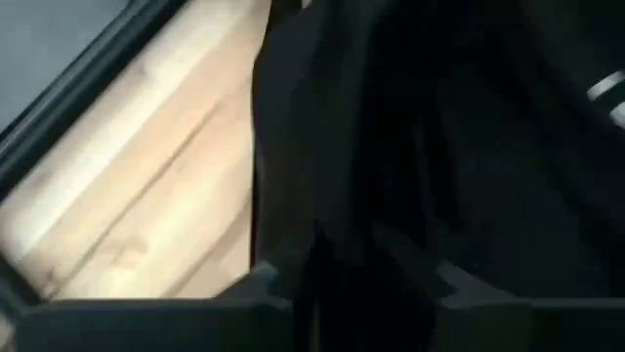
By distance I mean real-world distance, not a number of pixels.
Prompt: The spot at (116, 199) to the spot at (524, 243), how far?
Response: 12.8 in

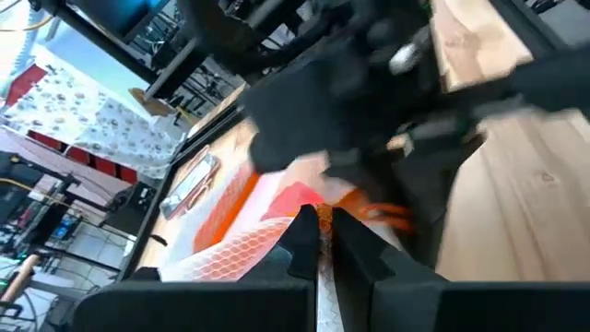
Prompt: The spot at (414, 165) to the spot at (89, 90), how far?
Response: 164.4 in

